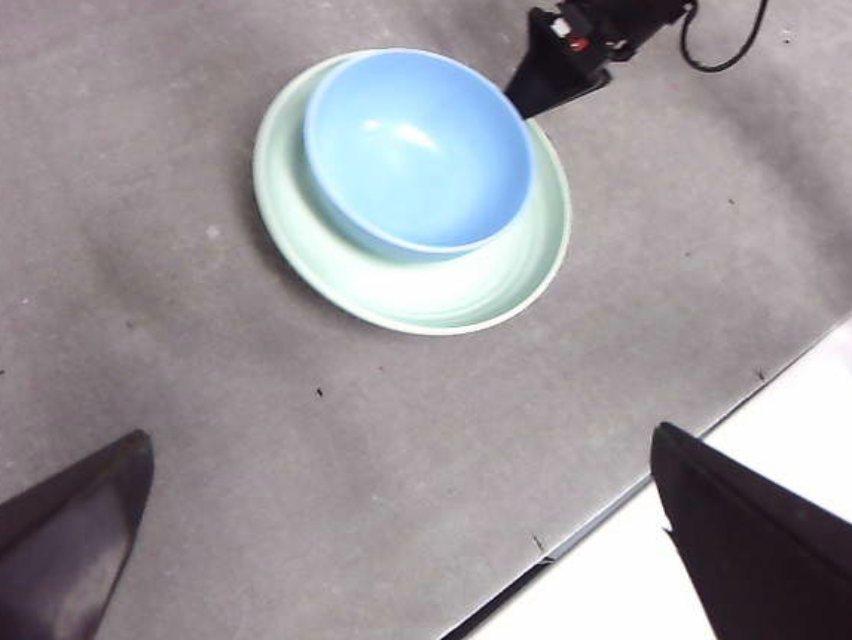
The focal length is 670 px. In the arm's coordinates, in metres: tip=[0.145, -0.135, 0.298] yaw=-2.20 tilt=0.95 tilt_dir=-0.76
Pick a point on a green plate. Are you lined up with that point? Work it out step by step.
Green plate: pixel (464, 293)
Going straight down, the gripper lands at: (314, 633)
Gap right in the image: about 0.083 m
Gap up in the image: about 0.198 m
Image right, in the arm's axes = (cos(yaw), sin(yaw)) = (cos(-2.20), sin(-2.20)) = (-0.589, -0.808)
Image up, in the arm's axes = (-sin(yaw), cos(yaw)) = (0.808, -0.589)
Move = gap right * image right + gap up * image up = 0.083 * (-0.589, -0.808) + 0.198 * (0.808, -0.589) = (0.111, -0.184) m
New position = tip + move = (0.145, -0.135) + (0.111, -0.184) = (0.256, -0.319) m
Distance to move = sqrt(0.111^2 + (-0.184)^2) = 0.215 m
Lined up (within 0.02 m)? 0.215 >= 0.02, so no
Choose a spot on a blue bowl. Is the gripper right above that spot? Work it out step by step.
Blue bowl: pixel (418, 149)
Going straight down, the gripper lands at: (314, 633)
Gap right in the image: about 0.050 m
Gap up in the image: about 0.302 m
Image right, in the arm's axes = (cos(yaw), sin(yaw)) = (cos(-2.20), sin(-2.20)) = (-0.589, -0.808)
Image up, in the arm's axes = (-sin(yaw), cos(yaw)) = (0.808, -0.589)
Move = gap right * image right + gap up * image up = 0.050 * (-0.589, -0.808) + 0.302 * (0.808, -0.589) = (0.215, -0.218) m
New position = tip + move = (0.145, -0.135) + (0.215, -0.218) = (0.360, -0.353) m
Distance to move = sqrt(0.215^2 + (-0.218)^2) = 0.306 m
Lined up (within 0.02 m)? 0.306 >= 0.02, so no
